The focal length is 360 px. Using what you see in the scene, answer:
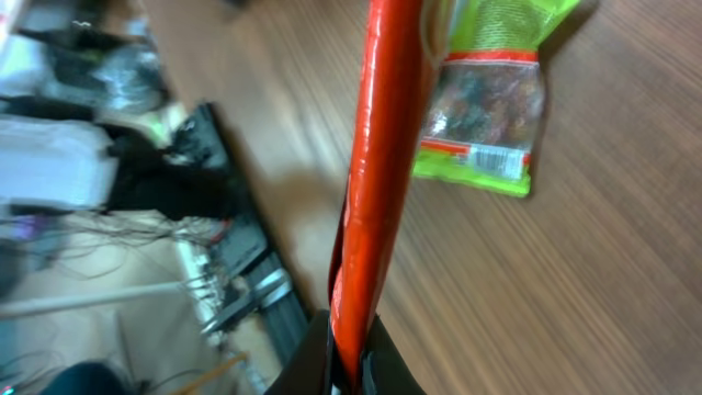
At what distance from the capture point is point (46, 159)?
25.5 cm

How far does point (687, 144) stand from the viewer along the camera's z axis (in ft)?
0.747

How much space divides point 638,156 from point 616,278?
8.5cm

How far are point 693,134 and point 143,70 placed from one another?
2.218 meters

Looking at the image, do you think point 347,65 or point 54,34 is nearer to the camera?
point 347,65

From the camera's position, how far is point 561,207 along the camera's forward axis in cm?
26.3

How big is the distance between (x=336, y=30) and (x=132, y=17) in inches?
85.12

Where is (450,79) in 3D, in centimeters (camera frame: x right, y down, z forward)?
(8.3, -9.5, 28.8)

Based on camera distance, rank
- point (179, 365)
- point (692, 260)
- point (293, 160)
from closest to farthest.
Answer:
point (692, 260), point (293, 160), point (179, 365)

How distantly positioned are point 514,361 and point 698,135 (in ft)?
0.646

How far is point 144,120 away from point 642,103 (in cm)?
233.8

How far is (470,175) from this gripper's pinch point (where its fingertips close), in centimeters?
22.7

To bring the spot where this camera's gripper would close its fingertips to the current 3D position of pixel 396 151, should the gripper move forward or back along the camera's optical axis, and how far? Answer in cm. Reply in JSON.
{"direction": "back", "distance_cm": 3.7}

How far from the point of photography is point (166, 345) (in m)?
1.759

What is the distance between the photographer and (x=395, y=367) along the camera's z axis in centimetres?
6.4

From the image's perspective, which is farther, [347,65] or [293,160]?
[293,160]

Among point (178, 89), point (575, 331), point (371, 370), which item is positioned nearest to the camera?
point (371, 370)

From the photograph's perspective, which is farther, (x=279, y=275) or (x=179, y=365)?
(x=179, y=365)

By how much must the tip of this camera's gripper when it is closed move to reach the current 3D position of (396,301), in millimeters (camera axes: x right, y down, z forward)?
(45, 62, 234)

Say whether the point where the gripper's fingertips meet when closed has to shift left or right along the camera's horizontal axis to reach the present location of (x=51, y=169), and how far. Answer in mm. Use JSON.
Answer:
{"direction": "left", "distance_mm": 218}

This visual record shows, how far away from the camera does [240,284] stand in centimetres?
40.4

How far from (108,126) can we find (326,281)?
0.255m

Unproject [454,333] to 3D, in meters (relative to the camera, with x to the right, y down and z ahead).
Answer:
(0.090, 0.115, 0.298)

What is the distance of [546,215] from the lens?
0.268 meters

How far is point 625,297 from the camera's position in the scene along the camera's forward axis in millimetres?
238

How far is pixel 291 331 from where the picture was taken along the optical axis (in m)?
0.374

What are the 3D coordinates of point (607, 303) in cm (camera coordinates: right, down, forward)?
(17.9, 7.4, 24.3)
